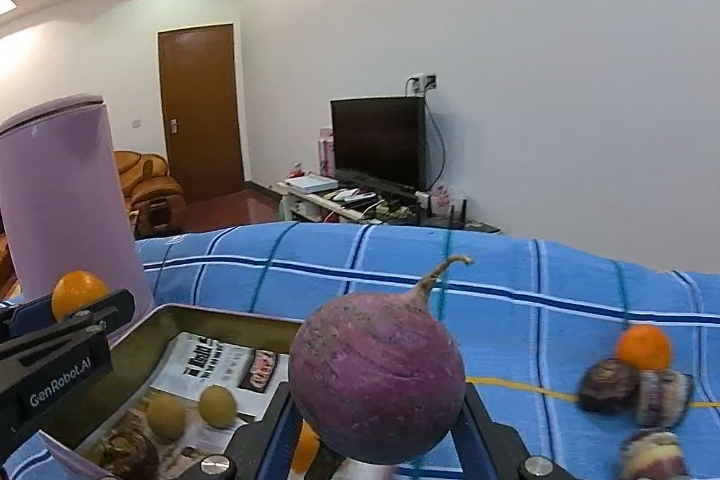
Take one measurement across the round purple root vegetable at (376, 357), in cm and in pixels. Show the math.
Real span ≈ 4.4 cm
Edges: (290, 353), (462, 362)
Span in the image = √((462 − 290)² + (362 − 353)²) = 172 px
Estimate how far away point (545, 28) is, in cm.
102.9
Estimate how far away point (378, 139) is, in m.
1.82
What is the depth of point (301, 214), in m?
2.33
